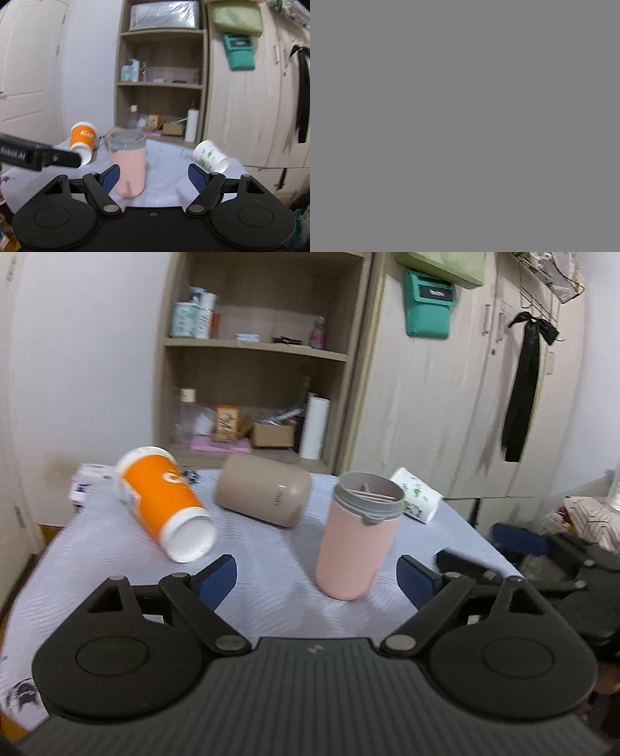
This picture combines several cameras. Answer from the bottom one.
**Give your best guess for how wide the beige matte cylindrical cup located at 264,495 is. Reply in plain English.**
The span of the beige matte cylindrical cup located at 264,495 from edge to edge is 7.4 cm.

**How long is the beige matte cylindrical cup located at 264,495 in actual size? Reply in plain English.**
Judging from the image, the beige matte cylindrical cup located at 264,495 is about 11.1 cm long.

**Measure how far the beige matte cylindrical cup located at 264,495 and the pale ribbed cloth-covered table located at 97,562 are from each other. Reply in plain English.**
Going straight from the beige matte cylindrical cup located at 264,495 to the pale ribbed cloth-covered table located at 97,562 covers 20.5 cm.

